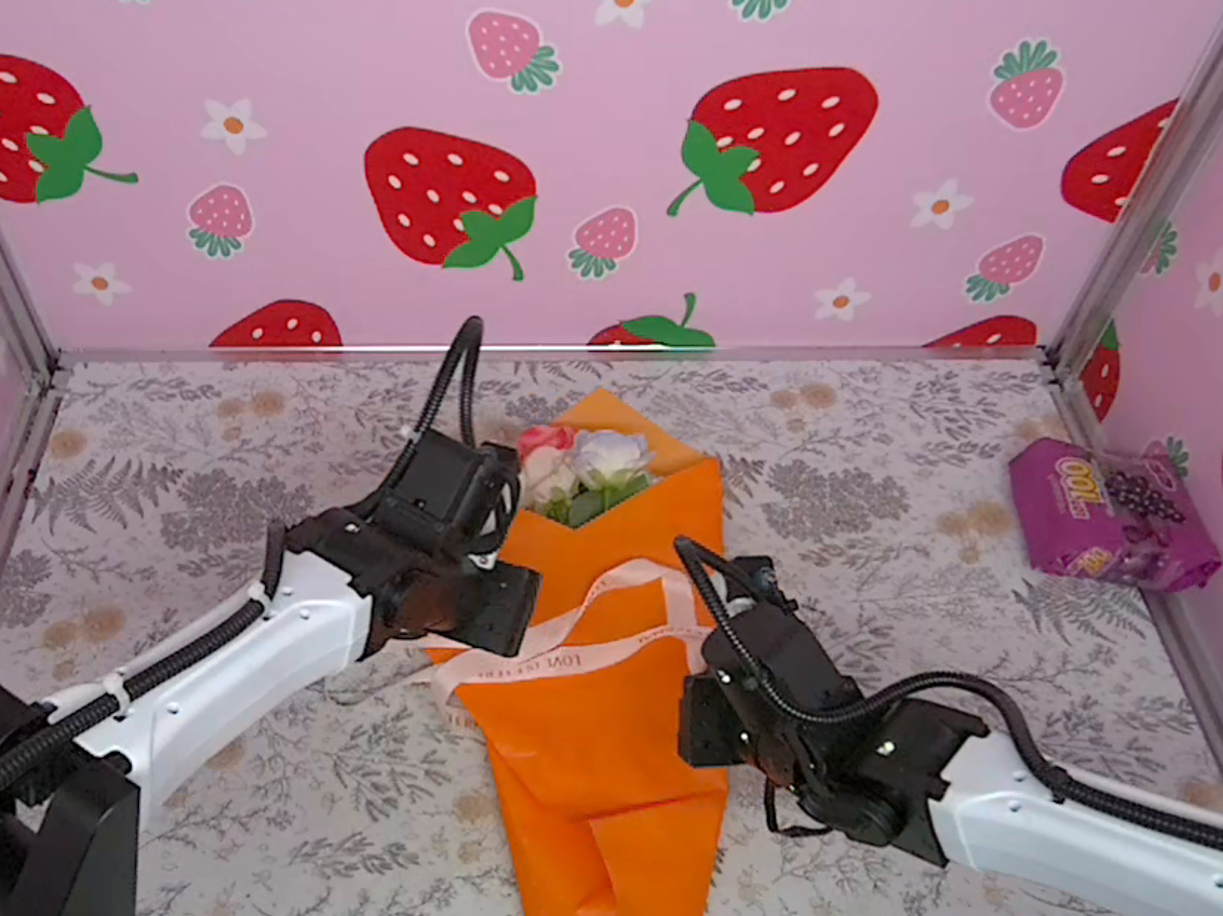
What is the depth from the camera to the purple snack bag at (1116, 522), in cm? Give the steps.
Edges: (1115, 588), (1118, 455)
Real size ≈ 13.1 cm
Apparent size = √((1118 - 1115)² + (588 - 455)²) = 133 px
Focal length ≈ 1080 px
Distance from the camera = focal length · real size / apparent size = 1080 · 13.1 / 133 = 106.4 cm
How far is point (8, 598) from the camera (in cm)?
103.5
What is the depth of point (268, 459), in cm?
115.0
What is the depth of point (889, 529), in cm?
108.9
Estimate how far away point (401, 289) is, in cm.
120.0
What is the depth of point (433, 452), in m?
0.693
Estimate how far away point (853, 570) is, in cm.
106.2
